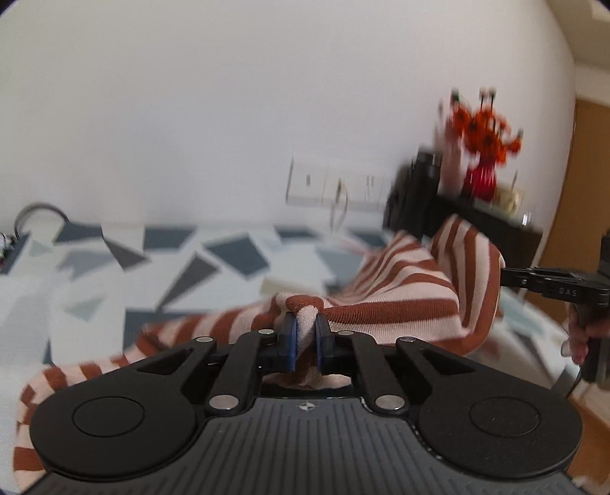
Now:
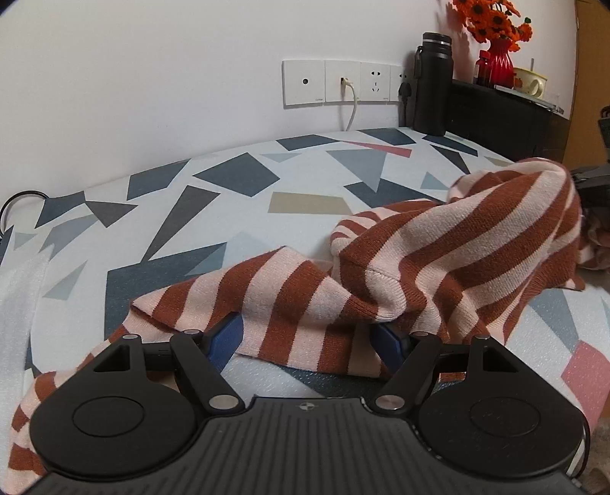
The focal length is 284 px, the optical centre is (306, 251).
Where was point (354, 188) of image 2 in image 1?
[330, 283]
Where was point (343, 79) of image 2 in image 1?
[341, 181]
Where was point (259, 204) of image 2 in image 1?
[252, 286]
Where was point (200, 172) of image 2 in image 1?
[206, 241]
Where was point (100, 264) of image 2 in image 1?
[118, 301]
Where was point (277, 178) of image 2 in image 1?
[269, 263]
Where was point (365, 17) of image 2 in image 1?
[371, 126]
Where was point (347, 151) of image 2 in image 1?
[330, 249]
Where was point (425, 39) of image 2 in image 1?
[420, 150]
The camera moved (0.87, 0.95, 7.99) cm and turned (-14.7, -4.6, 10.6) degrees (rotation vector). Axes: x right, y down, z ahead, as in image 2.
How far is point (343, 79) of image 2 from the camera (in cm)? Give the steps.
In image 1: (341, 181)
Lens distortion: too large to triangulate
Depth ≈ 46.5 cm
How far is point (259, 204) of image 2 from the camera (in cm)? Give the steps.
In image 1: (252, 286)
Lens distortion: small
Without the rotation = (252, 286) rotated by (14.7, 4.6, -10.6) degrees = (276, 220)
Parallax in x = 276 - 259 = 17 px
Pixels from centre = 276 - 306 = -30 px
Depth = (focal length * move right - pixels from centre * move ahead) / parallax = (284 * 0.87 - (-30) * 7.99) / 17 = (247.08 - (-239.7)) / 17 = 486.78 / 17 = 28.6 cm
